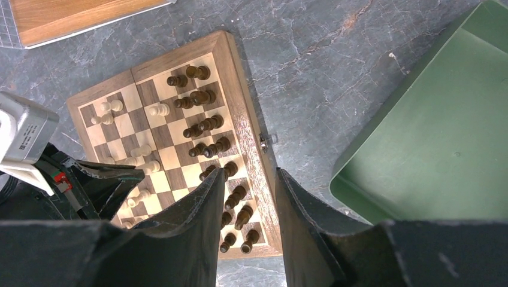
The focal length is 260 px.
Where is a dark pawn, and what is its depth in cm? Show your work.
Pixel: (253, 235)
Endpoints: (242, 252), (256, 231)
Span in the image = sqrt((256 - 242)**2 + (252 - 231)**2) = 25 px
Real span ~ 3.2 cm
Depth = focal length * real span / span in the image = 260 * 3.2 / 25 = 33.3 cm
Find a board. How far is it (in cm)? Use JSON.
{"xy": [138, 86], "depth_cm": 34.7}
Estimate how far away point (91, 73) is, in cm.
40.1
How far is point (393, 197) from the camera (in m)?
0.293
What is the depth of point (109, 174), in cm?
27.5
